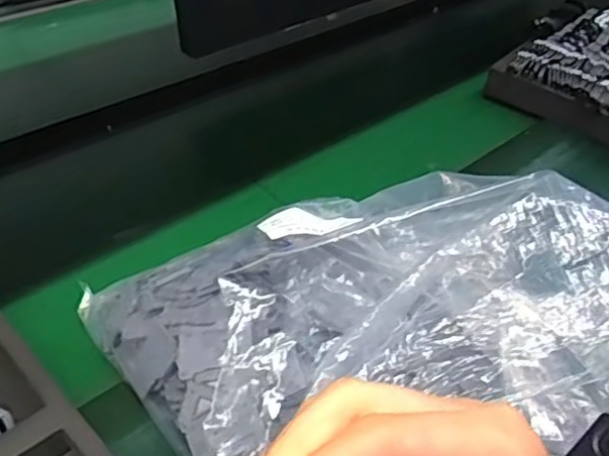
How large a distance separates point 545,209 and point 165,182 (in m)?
0.663

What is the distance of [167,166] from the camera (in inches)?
35.54

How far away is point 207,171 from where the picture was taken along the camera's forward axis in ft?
2.889

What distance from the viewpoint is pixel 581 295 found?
1.030ft

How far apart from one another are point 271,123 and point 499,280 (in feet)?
1.987

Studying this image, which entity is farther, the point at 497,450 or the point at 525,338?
the point at 525,338

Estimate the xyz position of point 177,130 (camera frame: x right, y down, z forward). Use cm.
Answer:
(-16.9, -13.2, 87.7)

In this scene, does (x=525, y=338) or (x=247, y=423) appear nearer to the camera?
(x=525, y=338)

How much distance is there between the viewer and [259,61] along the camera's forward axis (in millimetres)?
816

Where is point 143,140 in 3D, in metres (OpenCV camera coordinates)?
(-0.219, -0.121, 0.901)

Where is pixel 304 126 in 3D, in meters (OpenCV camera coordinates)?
(0.002, -0.151, 0.948)

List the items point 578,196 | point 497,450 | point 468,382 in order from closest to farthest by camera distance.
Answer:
1. point 497,450
2. point 468,382
3. point 578,196

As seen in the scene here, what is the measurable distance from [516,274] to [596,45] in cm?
61.5

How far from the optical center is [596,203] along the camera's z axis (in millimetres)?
350

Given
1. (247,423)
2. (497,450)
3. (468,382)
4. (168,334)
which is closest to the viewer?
(497,450)

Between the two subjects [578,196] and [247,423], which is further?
[247,423]

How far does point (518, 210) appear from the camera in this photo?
1.103ft

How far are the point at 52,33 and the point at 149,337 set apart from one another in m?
0.685

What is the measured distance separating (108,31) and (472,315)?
2.772 feet

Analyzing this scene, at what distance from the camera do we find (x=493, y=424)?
0.170 meters

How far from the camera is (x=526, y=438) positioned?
0.560 feet

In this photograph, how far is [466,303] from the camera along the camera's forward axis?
32.0cm

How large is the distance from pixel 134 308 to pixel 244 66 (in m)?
0.427
